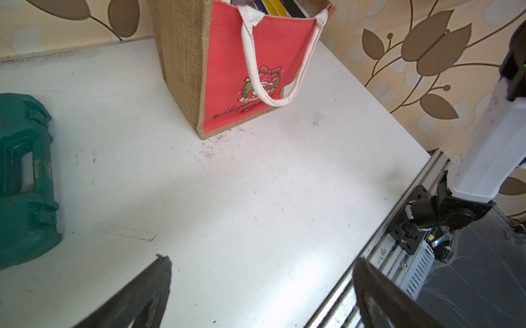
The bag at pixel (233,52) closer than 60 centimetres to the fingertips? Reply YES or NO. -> YES
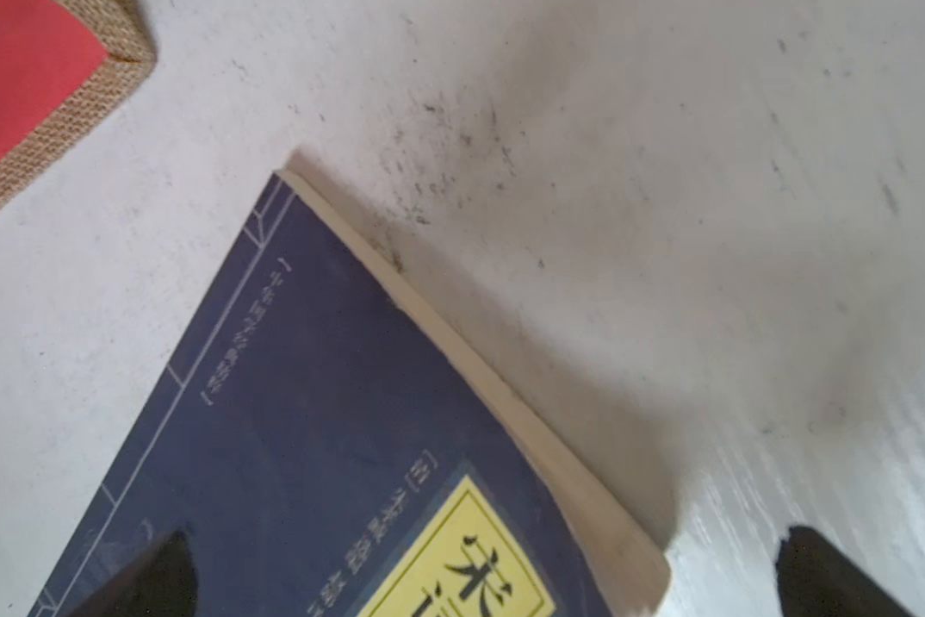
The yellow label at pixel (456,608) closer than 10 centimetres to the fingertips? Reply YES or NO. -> YES
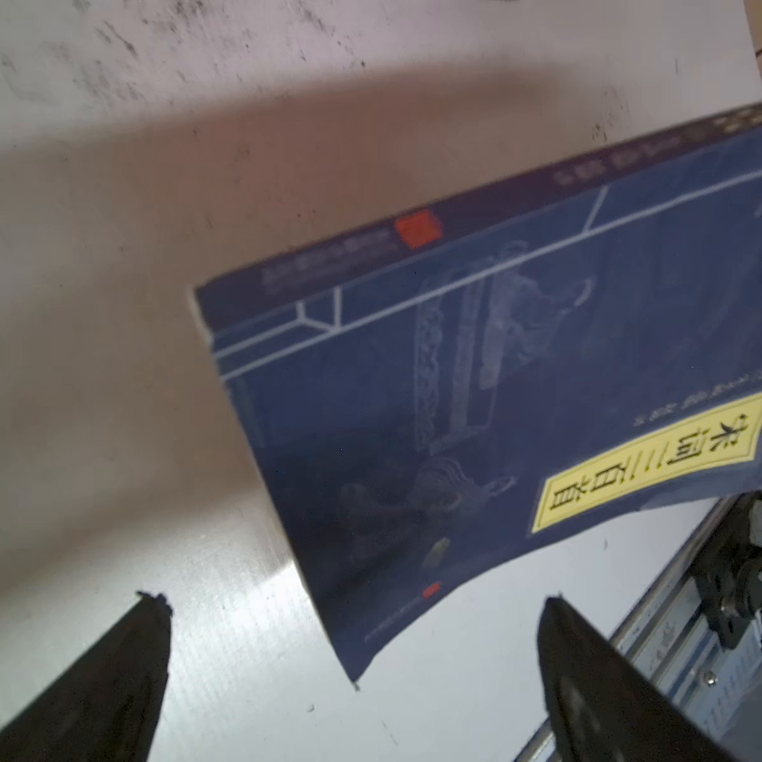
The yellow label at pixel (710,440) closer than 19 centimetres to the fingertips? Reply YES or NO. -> YES
